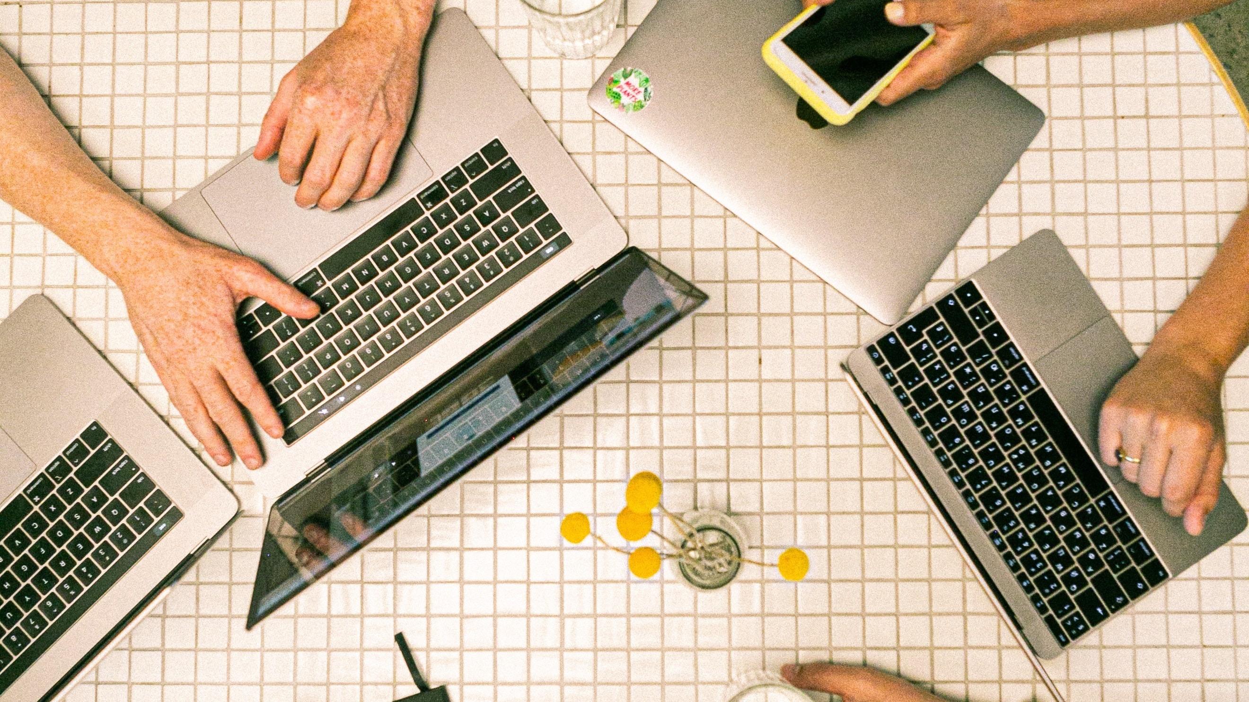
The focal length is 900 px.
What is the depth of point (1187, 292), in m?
0.697
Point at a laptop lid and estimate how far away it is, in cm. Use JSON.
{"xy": [465, 421], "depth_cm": 58.4}
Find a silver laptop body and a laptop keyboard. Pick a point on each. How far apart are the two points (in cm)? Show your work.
Silver laptop body: pixel (422, 170), depth: about 67.7 cm
Laptop keyboard: pixel (1018, 462), depth: about 65.6 cm
Offset across the image: about 49.0 cm
Depth offset = 67.7 - 65.6 = 2.1 cm
Distance = sqrt(offset across the image^2 + depth offset^2) = sqrt(49.0^2 + 2.1^2) = 49.0 cm
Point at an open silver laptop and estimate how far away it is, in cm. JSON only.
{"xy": [424, 308], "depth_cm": 65.6}
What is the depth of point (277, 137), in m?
0.675
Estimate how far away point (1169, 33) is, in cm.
70.1
